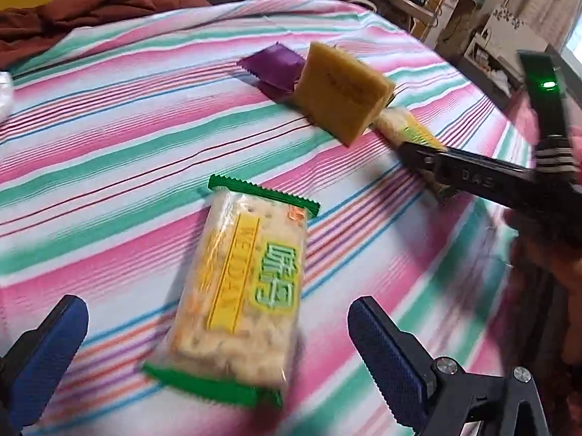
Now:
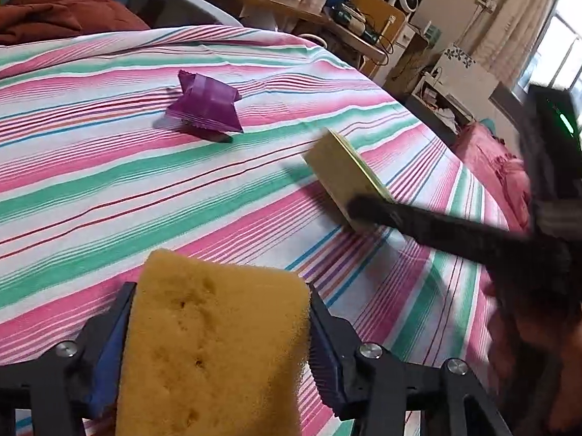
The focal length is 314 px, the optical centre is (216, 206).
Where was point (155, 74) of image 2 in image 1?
[230, 45]
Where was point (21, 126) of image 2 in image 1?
[126, 92]
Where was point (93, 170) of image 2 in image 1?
[197, 123]
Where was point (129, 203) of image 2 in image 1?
[231, 146]
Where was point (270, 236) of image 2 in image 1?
[342, 171]
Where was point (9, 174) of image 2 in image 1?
[125, 128]
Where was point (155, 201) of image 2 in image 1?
[252, 144]
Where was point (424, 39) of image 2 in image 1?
[471, 0]
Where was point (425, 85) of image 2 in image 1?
[476, 47]
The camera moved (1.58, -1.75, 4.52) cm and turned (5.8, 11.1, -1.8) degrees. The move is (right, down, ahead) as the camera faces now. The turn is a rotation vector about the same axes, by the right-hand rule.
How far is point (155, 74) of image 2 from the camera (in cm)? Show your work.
In image 1: (230, 45)
Lens distortion: too large to triangulate
Depth by eye ≈ 26.6 cm
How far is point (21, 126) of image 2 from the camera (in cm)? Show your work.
In image 1: (126, 92)
Lens distortion: too large to triangulate
Depth by eye ≈ 17.0 cm
